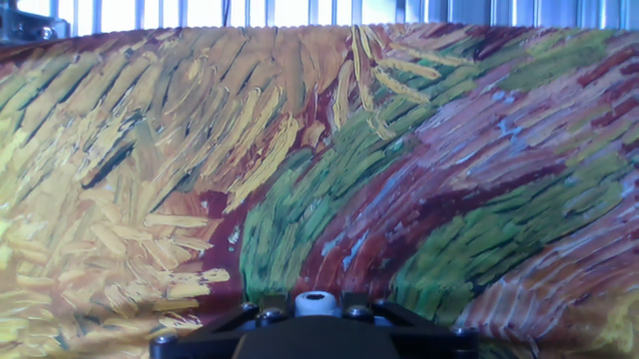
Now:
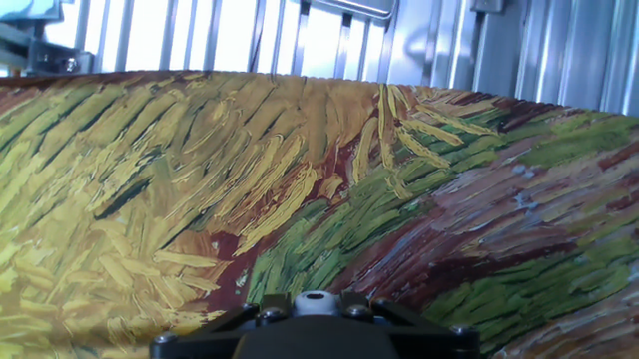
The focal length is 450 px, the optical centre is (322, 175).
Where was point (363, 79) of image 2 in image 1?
[336, 22]
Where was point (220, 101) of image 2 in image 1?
[193, 59]
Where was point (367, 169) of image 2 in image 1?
[348, 112]
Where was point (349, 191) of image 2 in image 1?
[333, 137]
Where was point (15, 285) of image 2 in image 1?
[10, 261]
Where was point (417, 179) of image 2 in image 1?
[399, 117]
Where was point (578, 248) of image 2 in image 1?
[568, 169]
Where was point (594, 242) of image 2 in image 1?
[583, 161]
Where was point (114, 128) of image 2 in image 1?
[92, 96]
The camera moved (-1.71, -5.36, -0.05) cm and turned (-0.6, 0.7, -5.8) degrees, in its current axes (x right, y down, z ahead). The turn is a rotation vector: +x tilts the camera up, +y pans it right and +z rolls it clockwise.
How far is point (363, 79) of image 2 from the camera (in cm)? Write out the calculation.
Same point in image 1: (336, 22)
Lens distortion: small
With the camera's turn undone = (336, 22) rotated by (0.6, -0.7, 5.8) degrees = (346, 19)
Disparity in y = 19 - 79 = -60 px
Pixels from centre = 19 - 175 = -156 px
Depth = (focal length × move down - pixels from centre × move ahead) / disparity = (450 × (-5.36) - (-156) × (-0.05)) / (-60) = (-2412 - 7.8) / (-60) = -2419.8 / (-60) = 40.3 cm
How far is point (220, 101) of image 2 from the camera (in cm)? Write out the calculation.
Same point in image 1: (193, 59)
Lens distortion: small
With the camera's turn undone = (193, 59) rotated by (0.6, -0.7, 5.8) degrees = (199, 41)
Disparity in y = 41 - 101 = -60 px
Pixels from centre = 41 - 175 = -134 px
Depth = (focal length × move down - pixels from centre × move ahead) / disparity = (450 × (-5.36) - (-134) × (-0.05)) / (-60) = (-2412 - 6.7) / (-60) = -2418.7 / (-60) = 40.3 cm
